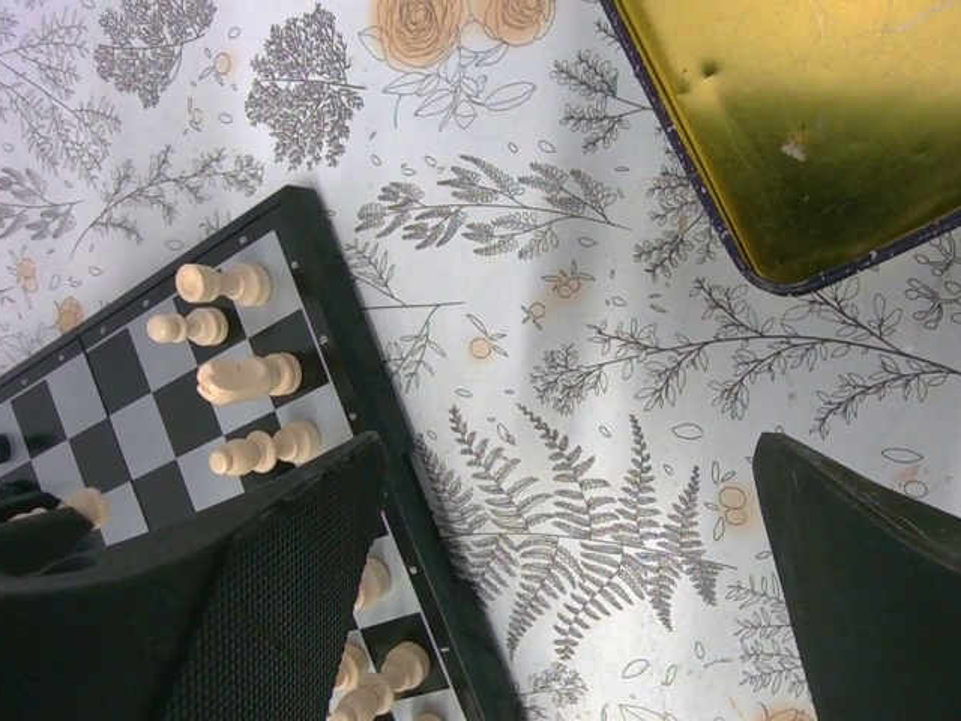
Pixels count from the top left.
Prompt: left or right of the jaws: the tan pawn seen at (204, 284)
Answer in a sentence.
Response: Relative to the gripper, the tan pawn seen at (204, 284) is on the left.

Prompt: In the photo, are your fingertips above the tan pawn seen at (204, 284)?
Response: No.

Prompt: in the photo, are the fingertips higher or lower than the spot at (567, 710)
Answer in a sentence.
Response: In the photo, the fingertips appear higher than the spot at (567, 710).

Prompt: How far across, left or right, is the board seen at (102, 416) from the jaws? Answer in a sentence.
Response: For the fingers to line up with the board, the hand should shift 9 inches to the left.

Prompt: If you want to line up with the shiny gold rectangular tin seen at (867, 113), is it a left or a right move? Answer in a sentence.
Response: To reach the shiny gold rectangular tin, the hand has to go right.

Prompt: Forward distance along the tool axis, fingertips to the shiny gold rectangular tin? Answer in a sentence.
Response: The remaining forward travel before the fingers are even with the shiny gold rectangular tin is 4 inches.

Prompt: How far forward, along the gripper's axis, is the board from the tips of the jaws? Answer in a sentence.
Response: The approach-axis offset between the TCP and the board is 4 inches.

